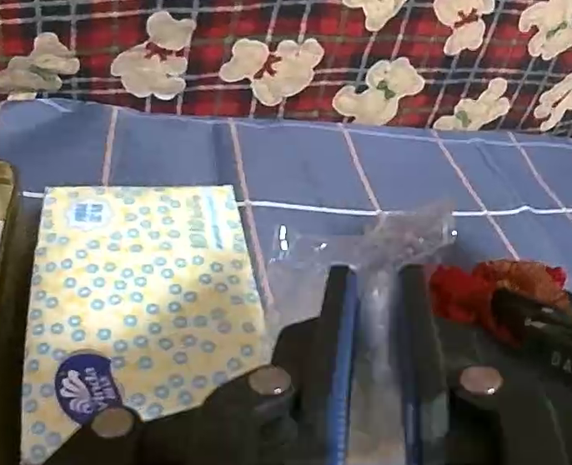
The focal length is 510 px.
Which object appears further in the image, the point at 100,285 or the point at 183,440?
the point at 100,285

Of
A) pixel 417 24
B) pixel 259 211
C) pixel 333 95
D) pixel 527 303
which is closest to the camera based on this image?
pixel 527 303

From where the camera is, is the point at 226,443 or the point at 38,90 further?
the point at 38,90

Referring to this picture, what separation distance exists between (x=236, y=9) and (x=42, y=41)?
13.8 cm

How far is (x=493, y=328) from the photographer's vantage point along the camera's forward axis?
0.26 meters

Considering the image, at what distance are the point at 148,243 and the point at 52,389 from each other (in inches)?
2.91

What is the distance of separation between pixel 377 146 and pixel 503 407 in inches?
13.45

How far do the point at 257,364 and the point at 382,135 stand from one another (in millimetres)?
282

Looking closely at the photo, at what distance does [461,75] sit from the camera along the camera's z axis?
411mm

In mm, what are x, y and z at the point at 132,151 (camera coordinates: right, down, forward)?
(-103, -50, 324)

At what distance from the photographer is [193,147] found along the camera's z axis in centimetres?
34.6

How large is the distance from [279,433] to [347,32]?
338mm

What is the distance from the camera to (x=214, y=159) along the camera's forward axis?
34.1 centimetres

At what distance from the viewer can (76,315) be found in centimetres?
17.2

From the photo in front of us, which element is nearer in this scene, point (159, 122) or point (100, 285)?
point (100, 285)

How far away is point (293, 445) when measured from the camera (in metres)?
0.08

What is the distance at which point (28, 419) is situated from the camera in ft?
0.47

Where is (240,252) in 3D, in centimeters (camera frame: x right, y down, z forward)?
(-1.9, 0.9, 21.4)

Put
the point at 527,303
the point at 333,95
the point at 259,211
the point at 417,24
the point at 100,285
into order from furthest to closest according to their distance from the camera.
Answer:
the point at 333,95
the point at 417,24
the point at 259,211
the point at 527,303
the point at 100,285

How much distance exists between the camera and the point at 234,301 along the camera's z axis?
192 mm

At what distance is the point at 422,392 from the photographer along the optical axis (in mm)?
80

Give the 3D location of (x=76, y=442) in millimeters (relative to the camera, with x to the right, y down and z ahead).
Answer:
(-35, 35, 73)
